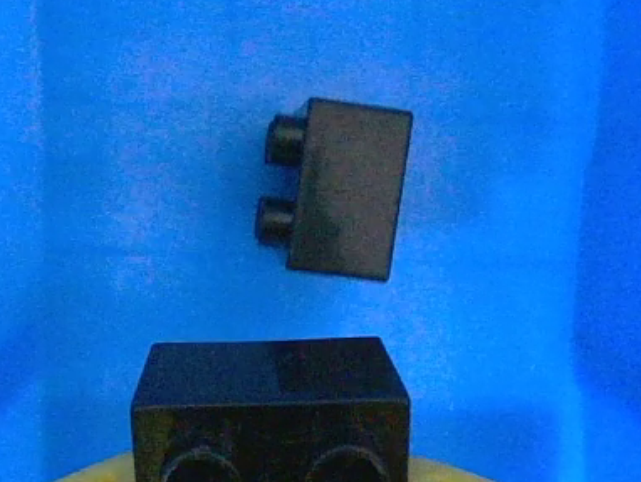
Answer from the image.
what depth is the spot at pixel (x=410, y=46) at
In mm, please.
About 151 mm from the camera.
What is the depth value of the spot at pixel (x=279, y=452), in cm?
Maybe 7.4 cm.
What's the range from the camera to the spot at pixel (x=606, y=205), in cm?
Roughly 15.8 cm from the viewpoint.
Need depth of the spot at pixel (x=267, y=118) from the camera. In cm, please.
Roughly 14.7 cm.
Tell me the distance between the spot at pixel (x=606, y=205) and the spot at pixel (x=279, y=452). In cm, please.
Around 11.5 cm, point to point.
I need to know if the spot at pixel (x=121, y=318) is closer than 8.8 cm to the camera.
No
